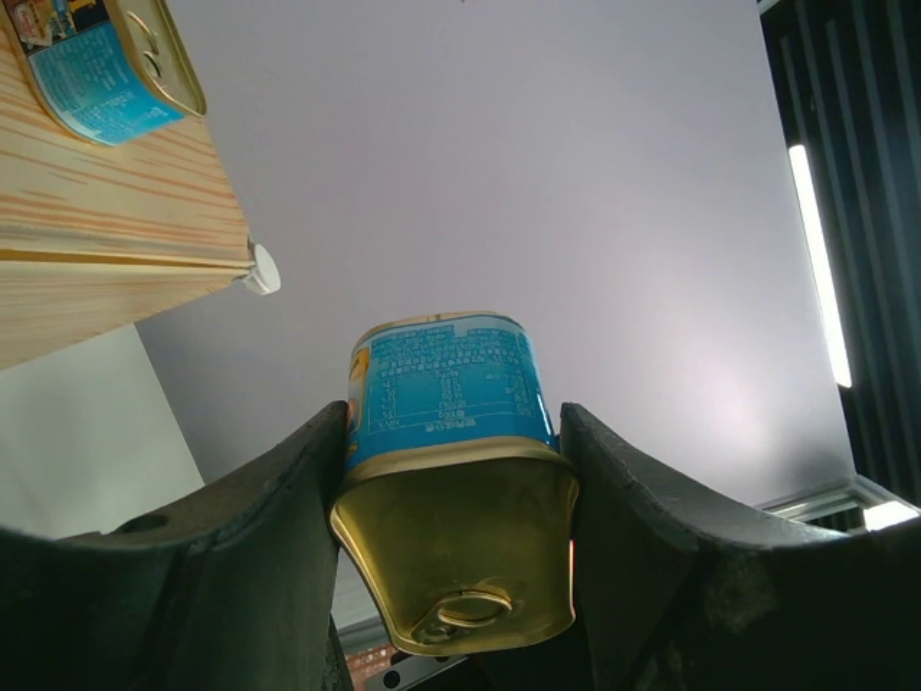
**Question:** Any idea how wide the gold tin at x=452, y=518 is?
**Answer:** Maybe 4.8 centimeters.

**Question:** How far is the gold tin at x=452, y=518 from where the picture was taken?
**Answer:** 12.4 centimeters, roughly.

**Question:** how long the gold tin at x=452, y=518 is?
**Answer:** About 9.5 centimeters, I think.

